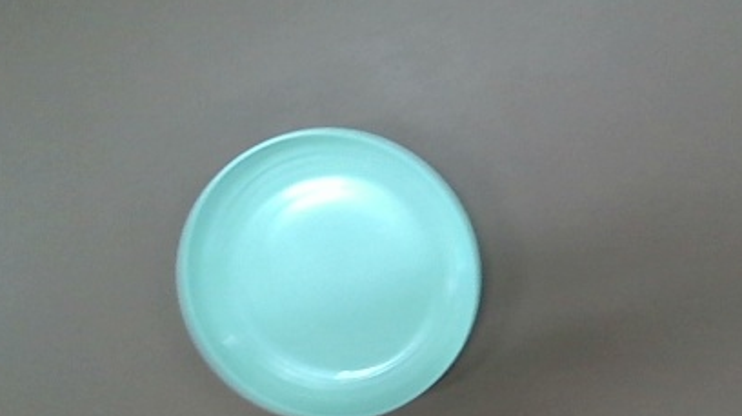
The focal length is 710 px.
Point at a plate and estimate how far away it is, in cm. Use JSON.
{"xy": [328, 260], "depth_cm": 48.6}
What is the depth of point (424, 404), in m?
0.51
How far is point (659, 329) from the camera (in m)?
0.51
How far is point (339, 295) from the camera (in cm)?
49.0
